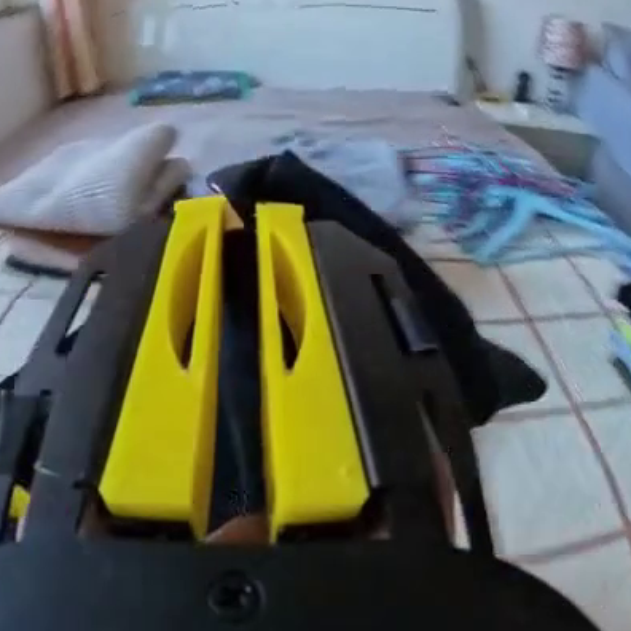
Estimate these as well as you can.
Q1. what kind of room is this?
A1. it looks like a bedroom.

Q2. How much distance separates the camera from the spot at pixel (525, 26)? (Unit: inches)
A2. 74.1

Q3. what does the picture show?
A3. a black gripper with yellow fingers is holding a dark piece of fabric over a bed with clothes and hangers on it.

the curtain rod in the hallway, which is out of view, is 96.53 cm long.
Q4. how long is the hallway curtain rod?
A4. the hallway curtain rod is 96.53 cm long.

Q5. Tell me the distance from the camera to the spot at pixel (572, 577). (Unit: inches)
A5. 16.0

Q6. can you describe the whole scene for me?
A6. a gripper with two yellow fingers fills the front of the view, with dark fabric by its tips. behind it is a bed with a checked cover, a pale folded pile on the left and a heap of blue and reddish hangers on the right. a nightstand with a lamp stands in the back right corner, and the photo is a bit blurry.

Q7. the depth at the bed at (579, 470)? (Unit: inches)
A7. 20.0

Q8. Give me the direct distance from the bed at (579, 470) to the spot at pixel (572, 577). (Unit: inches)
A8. 5.6

